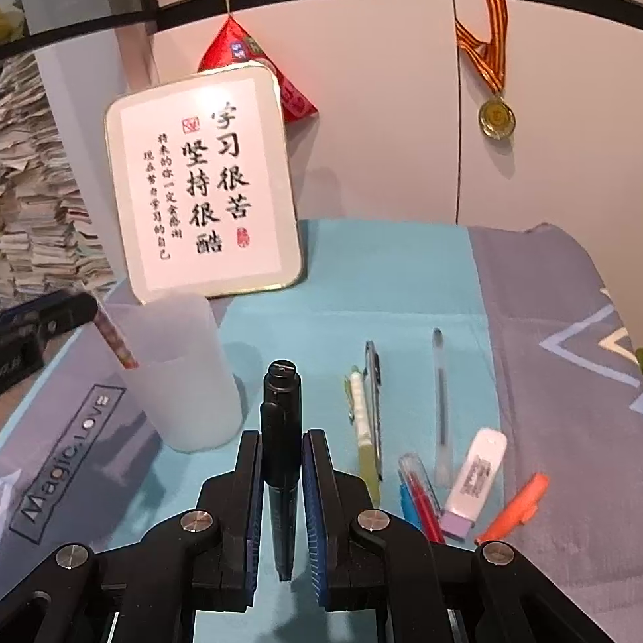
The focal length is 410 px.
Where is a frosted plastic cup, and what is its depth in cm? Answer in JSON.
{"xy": [183, 384], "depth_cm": 24.6}
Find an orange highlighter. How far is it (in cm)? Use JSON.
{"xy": [522, 507], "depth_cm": 20.8}
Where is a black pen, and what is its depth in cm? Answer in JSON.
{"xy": [282, 396], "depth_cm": 10.3}
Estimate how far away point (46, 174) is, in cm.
91.3
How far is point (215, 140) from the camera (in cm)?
38.2
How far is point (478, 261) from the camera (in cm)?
41.3
